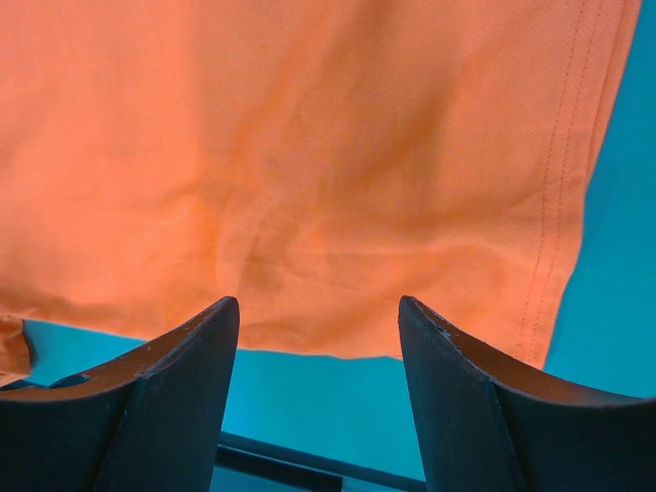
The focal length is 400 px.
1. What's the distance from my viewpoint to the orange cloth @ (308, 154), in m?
0.207 metres
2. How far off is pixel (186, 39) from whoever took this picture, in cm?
19.6 centimetres
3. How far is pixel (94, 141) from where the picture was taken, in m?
0.228 metres
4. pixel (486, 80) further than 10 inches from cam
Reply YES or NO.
NO
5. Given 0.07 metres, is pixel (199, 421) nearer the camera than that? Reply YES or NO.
NO
